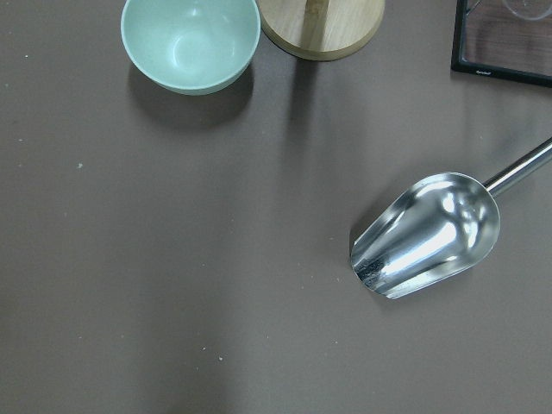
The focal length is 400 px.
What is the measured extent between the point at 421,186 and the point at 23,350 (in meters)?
0.425

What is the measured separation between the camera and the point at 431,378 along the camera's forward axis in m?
0.405

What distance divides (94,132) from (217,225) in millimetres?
166

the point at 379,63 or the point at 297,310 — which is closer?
the point at 297,310

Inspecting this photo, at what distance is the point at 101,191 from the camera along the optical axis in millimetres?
416

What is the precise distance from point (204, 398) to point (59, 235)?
222 mm

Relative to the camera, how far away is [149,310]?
1.319 ft

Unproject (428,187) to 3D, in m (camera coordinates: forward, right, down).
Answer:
(0.399, 0.151, -0.018)

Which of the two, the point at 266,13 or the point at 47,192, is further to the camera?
the point at 266,13

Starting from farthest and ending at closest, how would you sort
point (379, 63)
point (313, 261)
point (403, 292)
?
1. point (379, 63)
2. point (313, 261)
3. point (403, 292)

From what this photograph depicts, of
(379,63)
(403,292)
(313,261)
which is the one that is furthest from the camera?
(379,63)

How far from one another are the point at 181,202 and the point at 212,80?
133mm

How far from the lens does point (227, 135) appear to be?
0.431 m

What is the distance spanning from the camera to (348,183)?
429 millimetres

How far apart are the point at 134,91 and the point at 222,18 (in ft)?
0.405

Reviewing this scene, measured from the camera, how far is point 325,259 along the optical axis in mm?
417

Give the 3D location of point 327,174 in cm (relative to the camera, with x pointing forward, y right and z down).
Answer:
(43.0, 5.4, -3.3)

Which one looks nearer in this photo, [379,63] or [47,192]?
[47,192]

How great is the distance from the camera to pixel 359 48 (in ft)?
1.475

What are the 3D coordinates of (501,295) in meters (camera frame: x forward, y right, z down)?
(0.420, 0.237, 0.095)

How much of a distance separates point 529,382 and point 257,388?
0.917 ft

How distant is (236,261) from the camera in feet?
1.354

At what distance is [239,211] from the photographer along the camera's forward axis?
42.0cm
